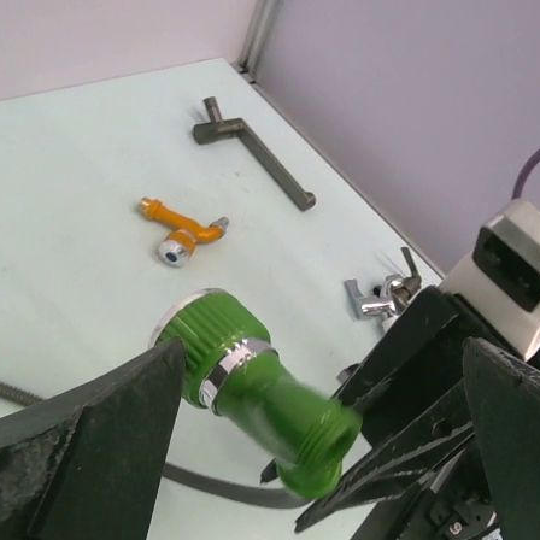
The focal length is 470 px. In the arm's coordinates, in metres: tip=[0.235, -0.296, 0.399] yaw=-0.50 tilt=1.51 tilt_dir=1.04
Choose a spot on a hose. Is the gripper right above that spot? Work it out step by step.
Hose: at (277, 499)
Where the gripper would land: (159, 535)
Error right in the image ≈ 0.113 m
Error up in the image ≈ 0.043 m
Image right, in the arm's axes = (cos(yaw), sin(yaw)) = (cos(-0.50), sin(-0.50)) = (0.878, -0.479)
Image up, in the arm's axes = (-sin(yaw), cos(yaw)) = (0.479, 0.878)
Move = error right × image right + error up × image up = 0.113 × (0.878, -0.479) + 0.043 × (0.479, 0.878) = (0.120, -0.016) m
New position = tip + move = (0.235, -0.296) + (0.120, -0.016) = (0.355, -0.312) m
Length of the move = √(0.120² + (-0.016)²) = 0.121 m
Lined up (within 0.02 m)? 0.121 ≥ 0.02, so no
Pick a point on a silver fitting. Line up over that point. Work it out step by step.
Silver fitting: at (210, 382)
Where the gripper would land: (159, 535)
Error right in the image ≈ -0.028 m, ignoring height (the point only appears right of the landing spot because of the viewpoint)
Error up in the image ≈ -0.003 m
Image right, in the arm's axes = (cos(yaw), sin(yaw)) = (cos(-0.50), sin(-0.50)) = (0.878, -0.479)
Image up, in the arm's axes = (-sin(yaw), cos(yaw)) = (0.479, 0.878)
Move = error right × image right + error up × image up = -0.028 × (0.878, -0.479) + (-0.003) × (0.479, 0.878) = (-0.026, 0.011) m
New position = tip + move = (0.235, -0.296) + (-0.026, 0.011) = (0.209, -0.285) m
Length of the move = √((-0.026)² + 0.011²) = 0.028 m
Lined up already (within 0.02 m)? 0.028 ≥ 0.02, so no
